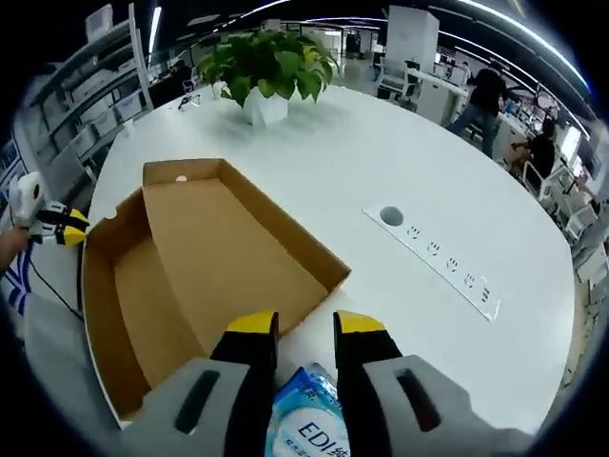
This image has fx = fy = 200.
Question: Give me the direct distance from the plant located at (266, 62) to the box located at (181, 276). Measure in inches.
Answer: 18.4 inches

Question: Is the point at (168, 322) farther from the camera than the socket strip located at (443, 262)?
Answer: No

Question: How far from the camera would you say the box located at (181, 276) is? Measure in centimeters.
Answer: 16.0 centimeters

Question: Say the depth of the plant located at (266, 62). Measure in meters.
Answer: 0.347 meters

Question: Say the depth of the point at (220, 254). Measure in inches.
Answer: 8.1 inches

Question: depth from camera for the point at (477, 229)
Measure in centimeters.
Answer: 28.0 centimeters

